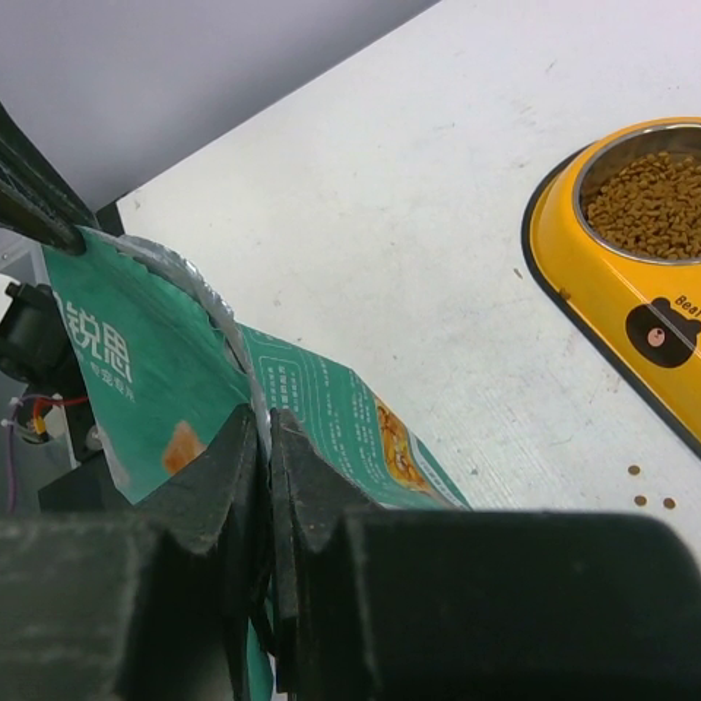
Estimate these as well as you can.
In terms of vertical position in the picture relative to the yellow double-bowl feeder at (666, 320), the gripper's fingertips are further down.
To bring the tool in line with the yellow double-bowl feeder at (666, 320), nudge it right.
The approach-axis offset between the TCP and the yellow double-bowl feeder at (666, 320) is 8 in.
